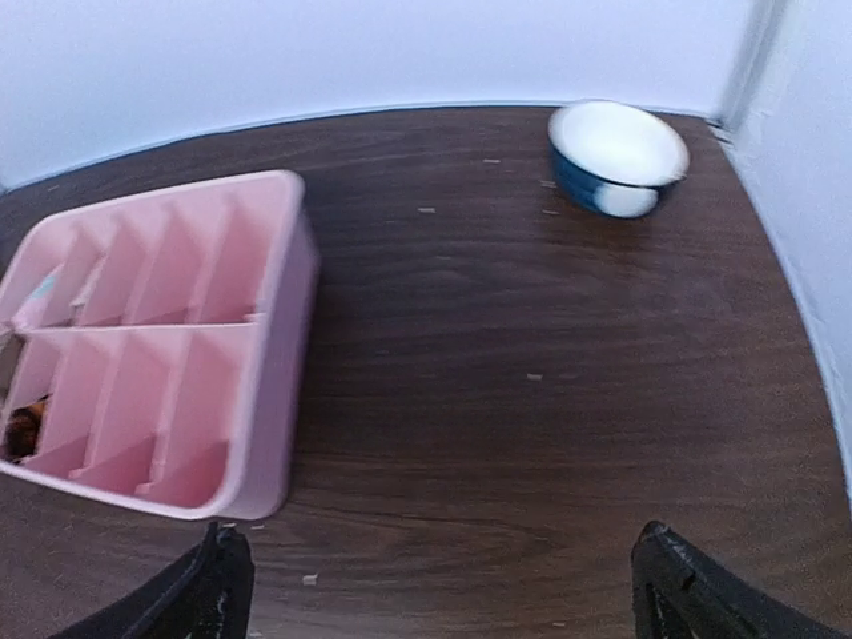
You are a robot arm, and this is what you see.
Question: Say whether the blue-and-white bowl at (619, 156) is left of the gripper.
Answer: no

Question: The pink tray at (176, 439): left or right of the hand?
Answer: left

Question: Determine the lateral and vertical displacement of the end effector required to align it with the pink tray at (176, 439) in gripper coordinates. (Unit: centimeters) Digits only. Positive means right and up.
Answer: (-16.1, -8.1)

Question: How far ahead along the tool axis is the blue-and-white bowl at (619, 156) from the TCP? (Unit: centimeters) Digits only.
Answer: 32.5

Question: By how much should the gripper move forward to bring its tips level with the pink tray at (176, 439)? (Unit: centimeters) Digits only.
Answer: 12.9

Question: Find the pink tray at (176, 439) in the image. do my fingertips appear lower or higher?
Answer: lower

